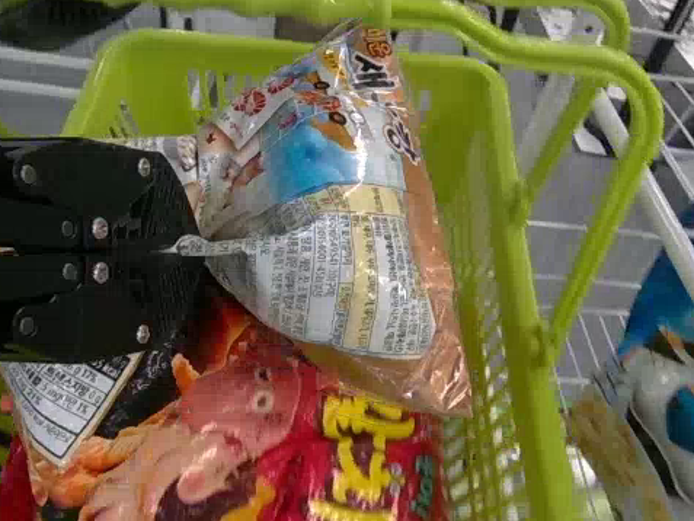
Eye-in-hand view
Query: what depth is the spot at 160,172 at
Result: about 157 millimeters
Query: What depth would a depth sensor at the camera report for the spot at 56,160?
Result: about 124 millimeters
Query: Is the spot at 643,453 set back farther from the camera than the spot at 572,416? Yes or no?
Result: no
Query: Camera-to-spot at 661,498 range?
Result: about 413 millimeters
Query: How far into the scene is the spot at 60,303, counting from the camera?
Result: about 125 millimeters
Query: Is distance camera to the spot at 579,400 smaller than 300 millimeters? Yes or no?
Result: no
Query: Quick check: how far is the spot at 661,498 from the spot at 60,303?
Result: about 446 millimeters
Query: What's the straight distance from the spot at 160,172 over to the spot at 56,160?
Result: about 35 millimeters
